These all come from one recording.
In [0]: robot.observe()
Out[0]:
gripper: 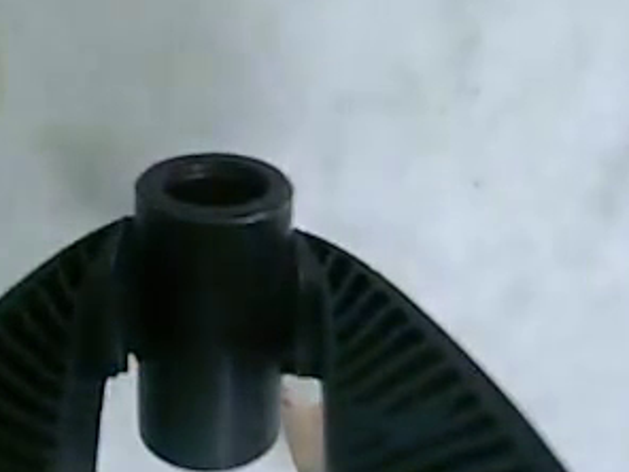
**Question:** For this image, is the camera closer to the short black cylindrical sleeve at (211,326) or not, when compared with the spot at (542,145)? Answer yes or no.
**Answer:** Yes

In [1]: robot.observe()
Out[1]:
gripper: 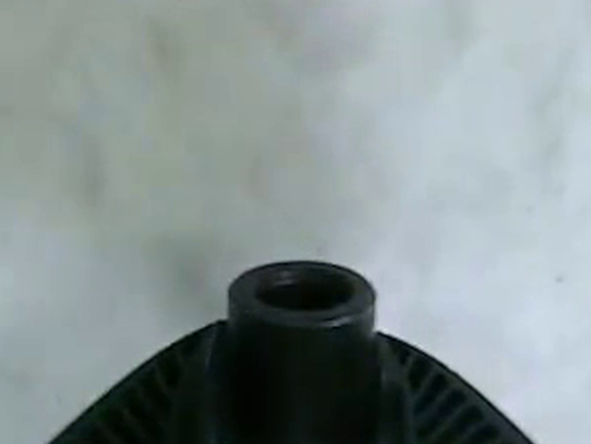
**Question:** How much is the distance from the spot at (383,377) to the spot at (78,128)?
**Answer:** About 63 mm

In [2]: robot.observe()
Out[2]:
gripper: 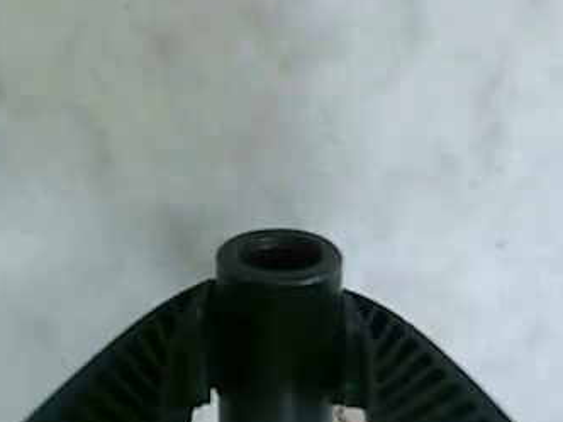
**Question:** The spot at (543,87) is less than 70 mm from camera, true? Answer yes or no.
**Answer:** No

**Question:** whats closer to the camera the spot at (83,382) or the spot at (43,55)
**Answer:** The spot at (83,382)

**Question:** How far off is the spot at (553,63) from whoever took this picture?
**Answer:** About 144 mm

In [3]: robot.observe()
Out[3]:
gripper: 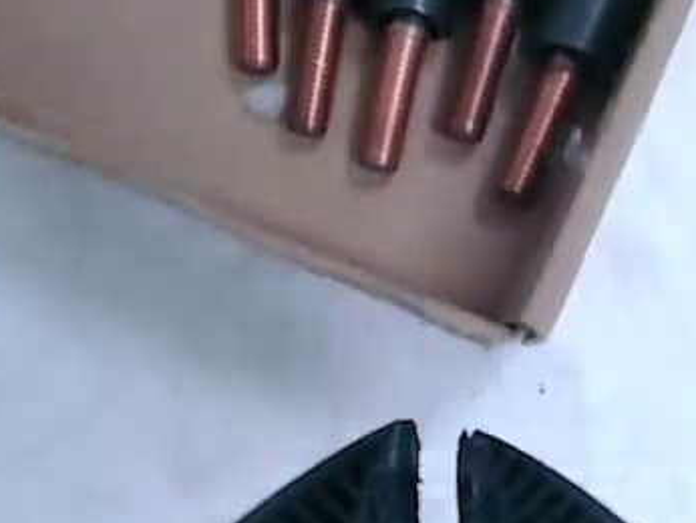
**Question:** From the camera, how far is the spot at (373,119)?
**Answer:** About 208 mm

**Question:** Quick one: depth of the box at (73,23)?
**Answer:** About 231 mm

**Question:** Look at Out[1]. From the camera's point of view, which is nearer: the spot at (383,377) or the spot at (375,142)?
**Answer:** The spot at (383,377)

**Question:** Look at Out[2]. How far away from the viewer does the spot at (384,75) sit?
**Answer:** About 143 mm

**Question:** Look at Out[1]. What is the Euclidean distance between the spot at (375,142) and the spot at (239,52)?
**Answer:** About 26 mm

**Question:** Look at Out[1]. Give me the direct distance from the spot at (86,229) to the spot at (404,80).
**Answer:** About 57 mm

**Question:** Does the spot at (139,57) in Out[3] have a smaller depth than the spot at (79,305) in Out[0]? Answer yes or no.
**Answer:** No

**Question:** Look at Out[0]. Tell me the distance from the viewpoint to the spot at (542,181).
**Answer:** About 160 mm

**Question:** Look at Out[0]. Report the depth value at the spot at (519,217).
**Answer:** About 162 mm

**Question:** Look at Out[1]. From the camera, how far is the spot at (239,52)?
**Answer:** About 143 mm

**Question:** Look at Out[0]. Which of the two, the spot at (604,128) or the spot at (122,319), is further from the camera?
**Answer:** The spot at (604,128)

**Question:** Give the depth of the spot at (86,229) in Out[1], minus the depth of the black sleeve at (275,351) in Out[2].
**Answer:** 28 mm

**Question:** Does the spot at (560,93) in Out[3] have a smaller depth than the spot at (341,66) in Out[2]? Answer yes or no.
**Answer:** No

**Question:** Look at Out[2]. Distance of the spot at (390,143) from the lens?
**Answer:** About 146 mm

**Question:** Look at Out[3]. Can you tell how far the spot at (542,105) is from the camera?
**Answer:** About 199 mm

